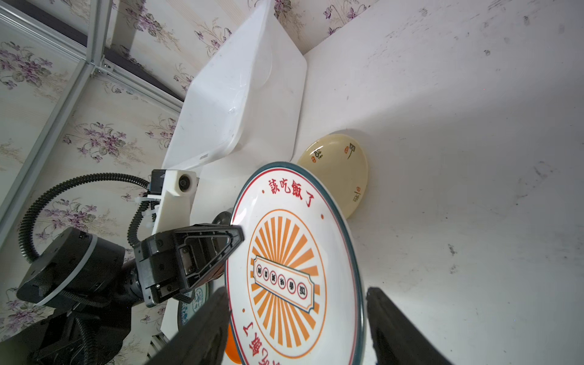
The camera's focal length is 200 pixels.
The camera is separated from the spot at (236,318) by 20.9 cm.
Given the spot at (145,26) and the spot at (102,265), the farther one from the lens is the spot at (145,26).
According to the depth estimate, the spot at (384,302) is 8.1 cm from the camera.
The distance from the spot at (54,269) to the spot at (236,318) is 18.5 cm.
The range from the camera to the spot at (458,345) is 18.6 cm.
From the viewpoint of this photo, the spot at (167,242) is 22.4 cm away.
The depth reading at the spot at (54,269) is 20.2 cm.
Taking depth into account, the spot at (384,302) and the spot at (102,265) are 29.7 cm apart.
